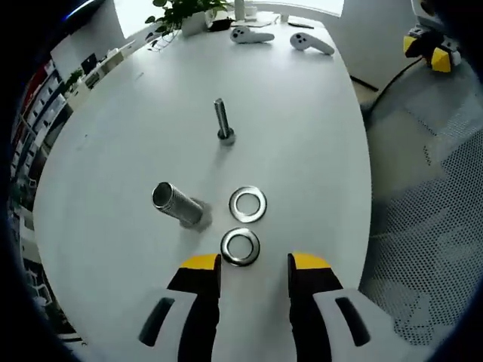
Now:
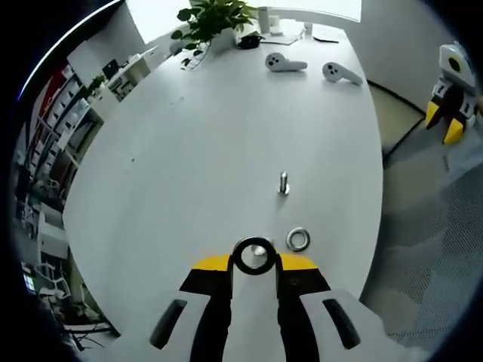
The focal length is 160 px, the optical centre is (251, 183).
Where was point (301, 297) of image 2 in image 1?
on the gripper
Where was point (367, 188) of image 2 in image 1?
[347, 142]
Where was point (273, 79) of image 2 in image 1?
[239, 51]
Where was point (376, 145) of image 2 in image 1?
[353, 103]
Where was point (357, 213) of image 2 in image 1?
[337, 171]
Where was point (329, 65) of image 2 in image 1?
[297, 35]
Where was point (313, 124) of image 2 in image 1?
[275, 80]
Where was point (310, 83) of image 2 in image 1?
[276, 51]
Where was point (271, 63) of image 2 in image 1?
[235, 35]
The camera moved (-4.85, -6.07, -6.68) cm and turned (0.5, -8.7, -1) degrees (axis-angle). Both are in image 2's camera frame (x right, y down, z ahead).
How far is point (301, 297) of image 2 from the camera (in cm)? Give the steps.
Same point in image 1: it moves with the camera, so can't triangulate
Estimated depth: about 5.4 cm
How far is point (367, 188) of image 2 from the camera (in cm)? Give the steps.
Same point in image 1: (347, 142)
Lens distortion: too large to triangulate
Estimated depth: about 23.2 cm
